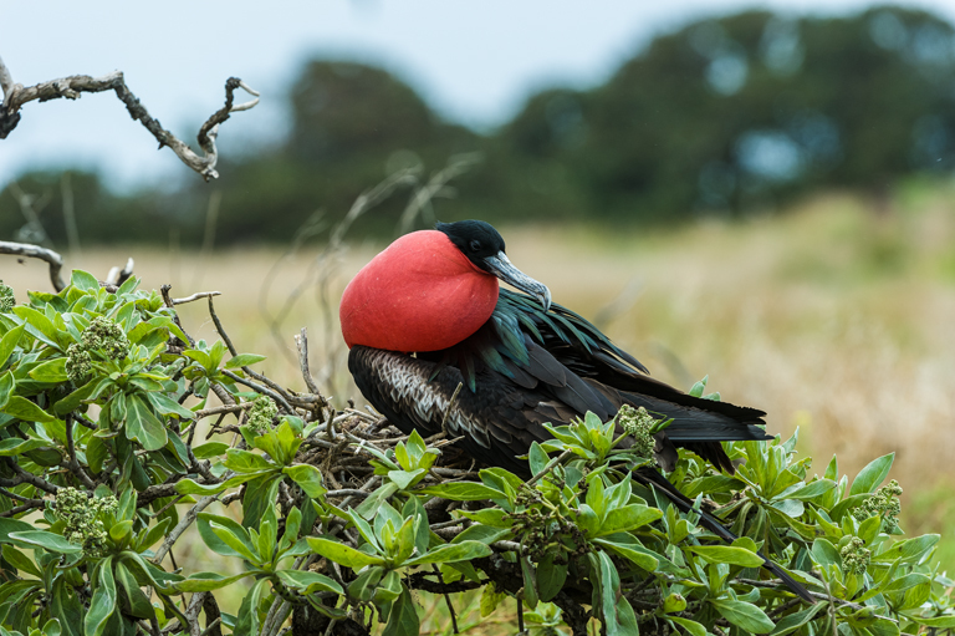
Which one is less deep in the scene, the great frigatebird at pixel (507,362) or the green leaf at pixel (463,492)? green leaf
does the camera sit more than 0.9 meters from the surface at (577,461)
Reply YES or NO. YES
camera to the surface at (401,326) distance pls
I need it in metres. Leave out the unit. 1.67
What's the depth to the surface at (101,361) in metres? Leave out the unit. 1.40
